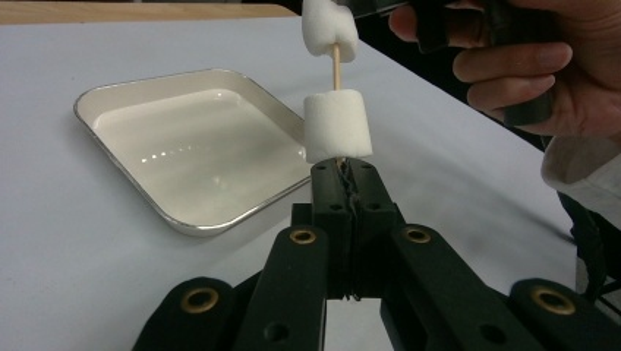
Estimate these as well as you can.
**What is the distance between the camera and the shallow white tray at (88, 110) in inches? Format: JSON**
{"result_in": 8.8}

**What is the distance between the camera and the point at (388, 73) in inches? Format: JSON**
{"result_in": 19.1}

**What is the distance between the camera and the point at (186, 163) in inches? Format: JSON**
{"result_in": 9.0}

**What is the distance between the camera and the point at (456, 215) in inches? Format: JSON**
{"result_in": 11.4}

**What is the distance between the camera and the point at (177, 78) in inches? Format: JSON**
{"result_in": 10.8}

